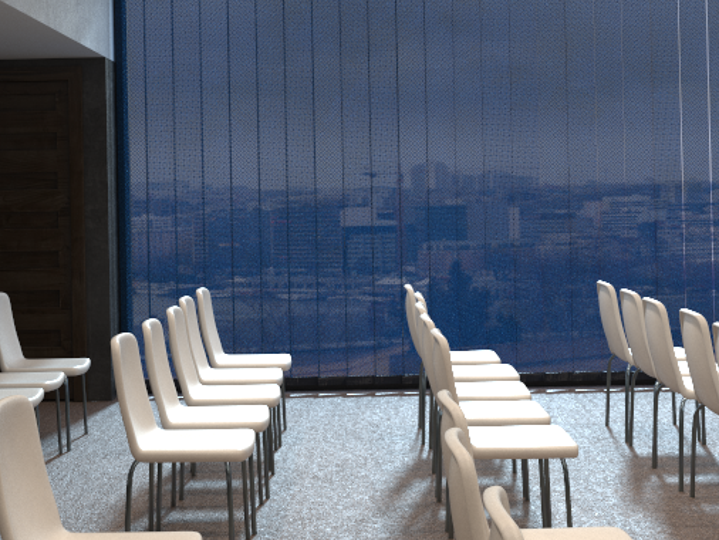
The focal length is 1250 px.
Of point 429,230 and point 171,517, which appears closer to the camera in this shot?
point 171,517

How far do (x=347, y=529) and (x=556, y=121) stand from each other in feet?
14.6

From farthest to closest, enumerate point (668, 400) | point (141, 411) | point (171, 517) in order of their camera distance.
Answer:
point (668, 400) → point (171, 517) → point (141, 411)

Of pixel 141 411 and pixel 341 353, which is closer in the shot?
pixel 141 411

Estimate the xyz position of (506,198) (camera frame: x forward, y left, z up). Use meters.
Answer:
(9.09, -1.07, 0.53)

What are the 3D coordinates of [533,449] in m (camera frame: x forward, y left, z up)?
(4.81, -0.66, -0.68)

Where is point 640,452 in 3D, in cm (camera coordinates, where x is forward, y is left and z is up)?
(694, -153, -99)

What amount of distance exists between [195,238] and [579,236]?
2794 mm

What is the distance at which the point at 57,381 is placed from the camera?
6832mm

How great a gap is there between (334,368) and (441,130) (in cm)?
190

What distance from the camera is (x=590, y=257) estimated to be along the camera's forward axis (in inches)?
359

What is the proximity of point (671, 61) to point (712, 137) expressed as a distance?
0.62 metres

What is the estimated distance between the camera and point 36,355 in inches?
352

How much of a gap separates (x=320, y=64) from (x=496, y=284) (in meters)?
2.05

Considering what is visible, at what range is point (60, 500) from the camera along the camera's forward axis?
238 inches

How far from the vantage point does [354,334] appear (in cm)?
913

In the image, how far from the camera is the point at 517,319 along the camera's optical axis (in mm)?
9102

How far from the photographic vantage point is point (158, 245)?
29.8 feet

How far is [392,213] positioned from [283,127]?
1021mm

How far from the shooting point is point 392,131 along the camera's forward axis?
29.7ft

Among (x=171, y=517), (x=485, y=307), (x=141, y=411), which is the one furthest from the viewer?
(x=485, y=307)

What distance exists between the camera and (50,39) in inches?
304

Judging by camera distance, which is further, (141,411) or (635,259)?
(635,259)
